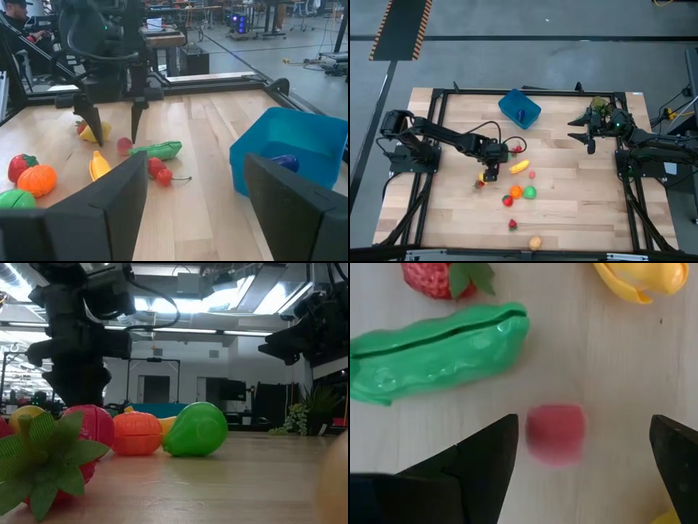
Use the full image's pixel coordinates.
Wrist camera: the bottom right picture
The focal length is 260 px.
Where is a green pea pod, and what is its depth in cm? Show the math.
Pixel: (422, 354)
Endpoints: (412, 324), (431, 390)
Span in the image = √((431 - 412)² + (390 - 324)²) = 69 px
Physical span ≈ 2.8 cm
Depth = focal length × physical span / span in the image = 260 × 2.8 / 69 = 10.6 cm
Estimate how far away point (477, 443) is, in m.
0.08
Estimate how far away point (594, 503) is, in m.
0.13
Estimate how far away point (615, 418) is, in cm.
12.6
